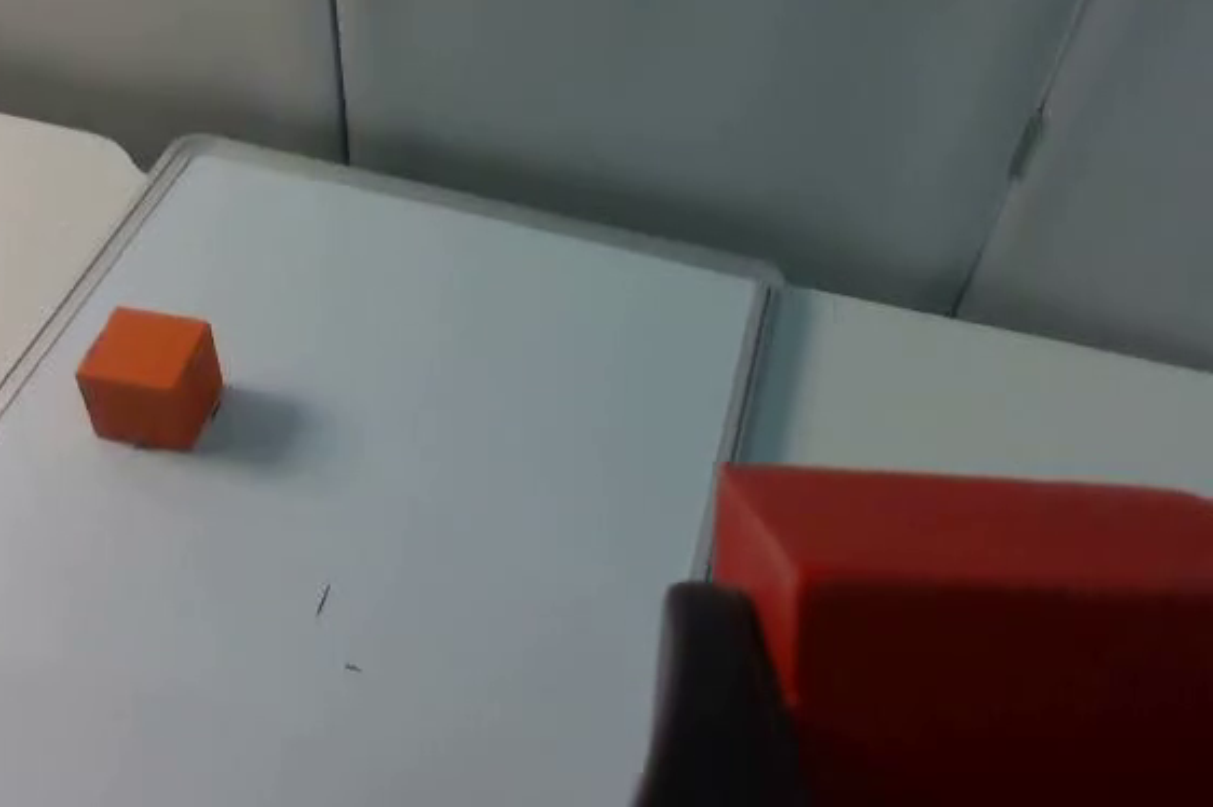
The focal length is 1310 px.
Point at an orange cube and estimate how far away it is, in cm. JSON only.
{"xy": [150, 380], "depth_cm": 64.1}
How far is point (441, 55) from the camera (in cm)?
78.4
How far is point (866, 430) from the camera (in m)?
0.721
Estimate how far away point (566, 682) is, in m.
0.598
